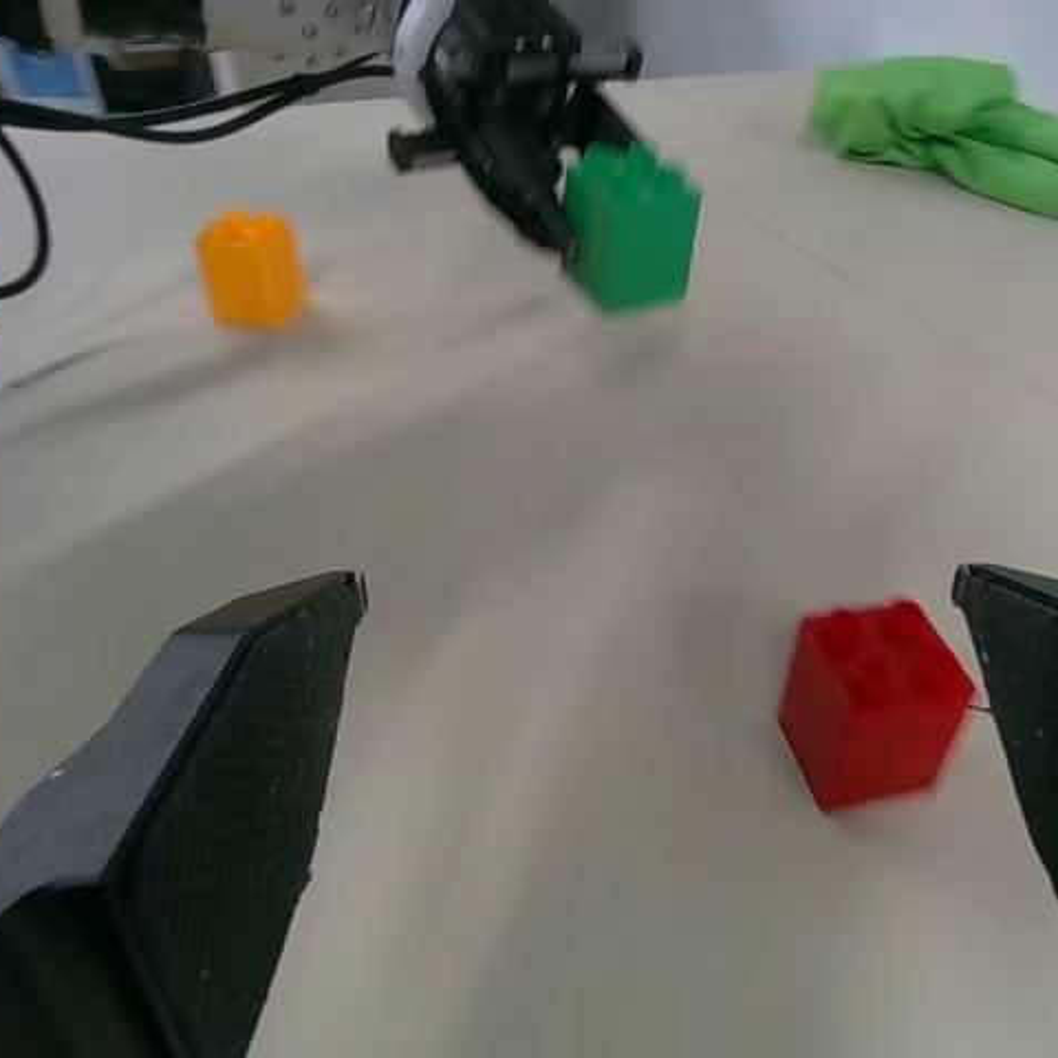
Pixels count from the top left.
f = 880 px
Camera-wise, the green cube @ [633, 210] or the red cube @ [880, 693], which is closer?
red cube
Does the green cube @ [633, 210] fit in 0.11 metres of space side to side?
yes
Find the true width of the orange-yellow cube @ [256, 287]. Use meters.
0.040
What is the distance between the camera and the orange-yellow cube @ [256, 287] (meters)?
0.377
